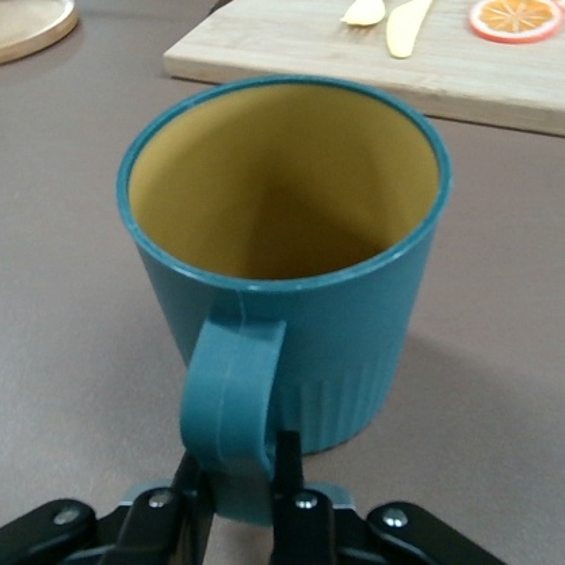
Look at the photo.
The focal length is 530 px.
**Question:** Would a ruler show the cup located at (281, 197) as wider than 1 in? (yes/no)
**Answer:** Yes

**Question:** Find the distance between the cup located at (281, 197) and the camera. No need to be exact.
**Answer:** 18 cm

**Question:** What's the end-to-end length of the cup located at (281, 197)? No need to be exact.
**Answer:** 12 cm

